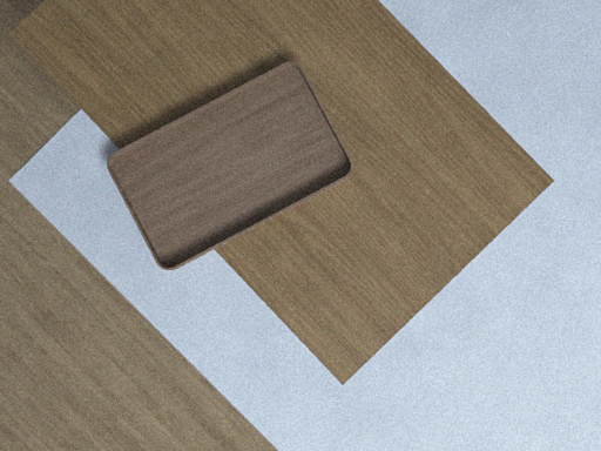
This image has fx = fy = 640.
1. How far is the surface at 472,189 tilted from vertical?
90°
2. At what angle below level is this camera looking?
87°
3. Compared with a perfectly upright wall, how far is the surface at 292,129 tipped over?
90°
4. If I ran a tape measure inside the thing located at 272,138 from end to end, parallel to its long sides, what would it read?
0.23 m
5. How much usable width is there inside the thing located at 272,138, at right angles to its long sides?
0.13 m
